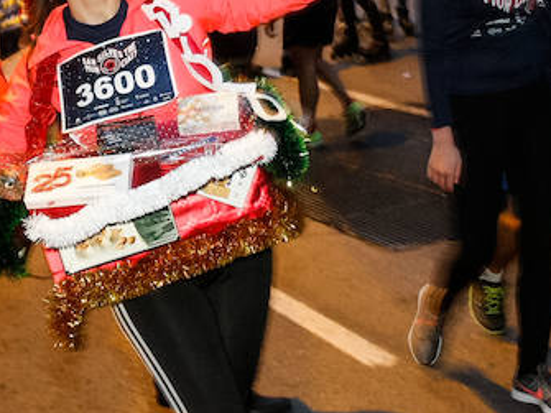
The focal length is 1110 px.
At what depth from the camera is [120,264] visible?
267 centimetres

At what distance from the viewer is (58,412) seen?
455 cm

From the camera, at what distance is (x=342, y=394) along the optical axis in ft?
14.8

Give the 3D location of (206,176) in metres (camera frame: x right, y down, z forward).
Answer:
(-0.17, -0.07, 2.67)

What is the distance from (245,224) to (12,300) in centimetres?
347

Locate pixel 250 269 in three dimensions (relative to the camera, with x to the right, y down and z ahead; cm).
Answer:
(-7, 16, 292)

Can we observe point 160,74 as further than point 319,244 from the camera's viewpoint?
No

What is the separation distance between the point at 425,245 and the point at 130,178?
374 cm

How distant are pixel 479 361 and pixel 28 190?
2.58 metres

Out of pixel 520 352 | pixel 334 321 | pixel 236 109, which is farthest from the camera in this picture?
pixel 334 321

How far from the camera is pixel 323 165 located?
26.2 ft

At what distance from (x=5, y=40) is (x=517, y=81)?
16.9 ft

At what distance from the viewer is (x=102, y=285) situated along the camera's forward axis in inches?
105

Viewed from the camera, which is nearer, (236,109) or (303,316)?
(236,109)

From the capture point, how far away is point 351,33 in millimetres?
12121

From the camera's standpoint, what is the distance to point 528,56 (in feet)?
13.1

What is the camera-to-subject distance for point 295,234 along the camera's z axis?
2.93 m

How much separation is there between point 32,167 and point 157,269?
0.39 metres

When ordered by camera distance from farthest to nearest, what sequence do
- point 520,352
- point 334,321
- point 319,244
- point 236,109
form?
point 319,244
point 334,321
point 520,352
point 236,109

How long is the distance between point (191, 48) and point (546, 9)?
177 centimetres

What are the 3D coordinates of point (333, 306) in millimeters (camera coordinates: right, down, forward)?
(272, 475, 5435)

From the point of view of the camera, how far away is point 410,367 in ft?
15.3
